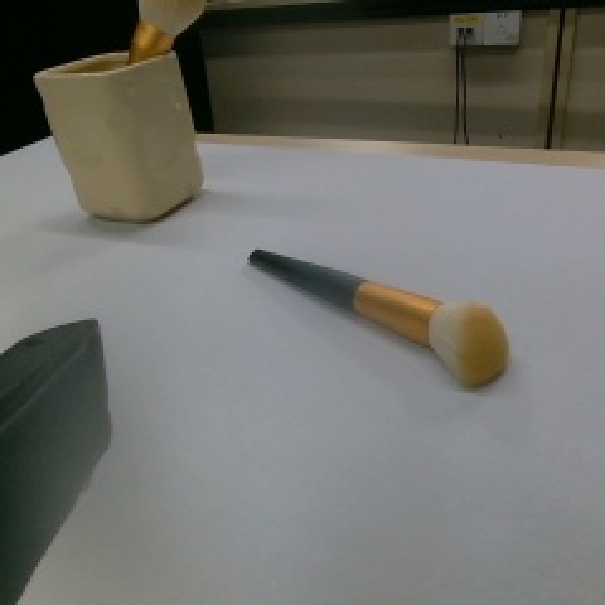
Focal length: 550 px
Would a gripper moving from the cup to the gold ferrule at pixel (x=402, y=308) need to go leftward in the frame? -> no
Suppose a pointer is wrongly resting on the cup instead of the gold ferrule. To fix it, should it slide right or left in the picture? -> right
